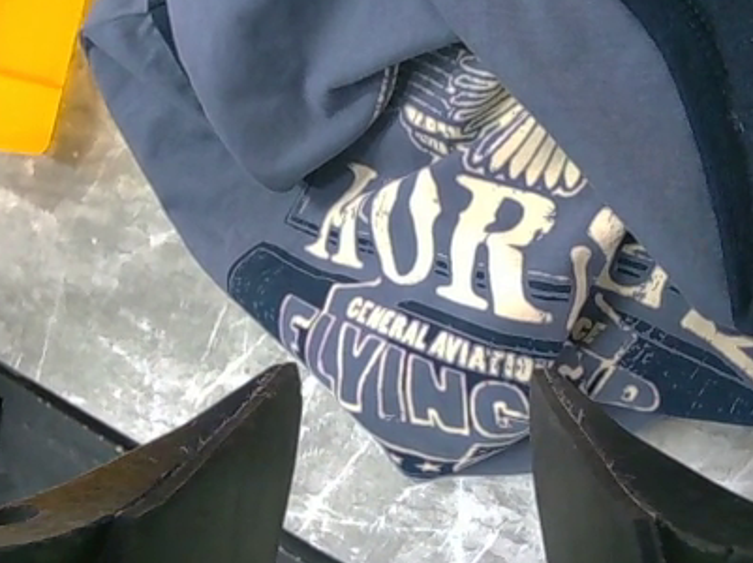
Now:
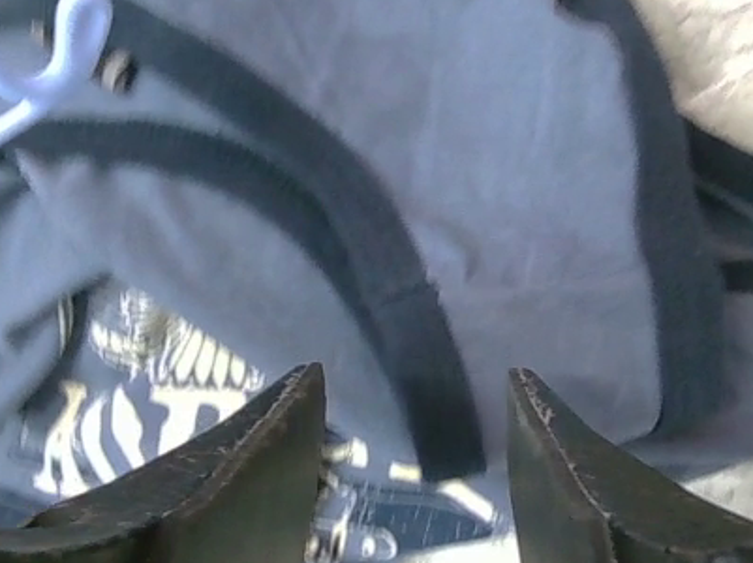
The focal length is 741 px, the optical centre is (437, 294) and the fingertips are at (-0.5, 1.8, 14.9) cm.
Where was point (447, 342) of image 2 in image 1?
out of view
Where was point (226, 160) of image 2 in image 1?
out of view
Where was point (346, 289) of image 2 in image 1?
[700, 111]
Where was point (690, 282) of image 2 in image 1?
out of view
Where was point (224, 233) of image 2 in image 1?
[589, 24]
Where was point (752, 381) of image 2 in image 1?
out of view
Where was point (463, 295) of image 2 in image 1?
out of view
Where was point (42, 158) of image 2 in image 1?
out of view
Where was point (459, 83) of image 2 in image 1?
out of view
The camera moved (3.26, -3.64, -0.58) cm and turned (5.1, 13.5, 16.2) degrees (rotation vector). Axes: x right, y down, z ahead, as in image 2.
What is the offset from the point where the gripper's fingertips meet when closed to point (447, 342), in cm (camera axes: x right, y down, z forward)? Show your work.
Same point in image 1: out of view, so can't triangulate
Estimated depth ≈ 17.0 cm
Right of the camera = (x - centre x) · depth / focal length = (447 - 437) · 17.0 / 741 = 0.2 cm
Down from the camera = (y - centre y) · depth / focal length = (342 - 294) · 17.0 / 741 = 1.1 cm
From the fingertips = (right, down, depth) - fingertips = (0.2, 1.1, 17.0) - (-0.5, 1.8, 14.9) = (0.7, -0.7, 2.1) cm
If I closed now, would that point be between the fingertips? no
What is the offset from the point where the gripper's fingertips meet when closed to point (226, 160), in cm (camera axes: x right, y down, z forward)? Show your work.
Same point in image 1: out of view, so can't triangulate
Estimated depth ≈ 19.7 cm
Right of the camera = (x - centre x) · depth / focal length = (226 - 437) · 19.7 / 741 = -5.6 cm
Down from the camera = (y - centre y) · depth / focal length = (160 - 294) · 19.7 / 741 = -3.6 cm
From the fingertips = (right, down, depth) - fingertips = (-5.6, -3.6, 19.7) - (-0.5, 1.8, 14.9) = (-5.1, -5.4, 4.8) cm
If I closed now, would that point be between the fingertips? no
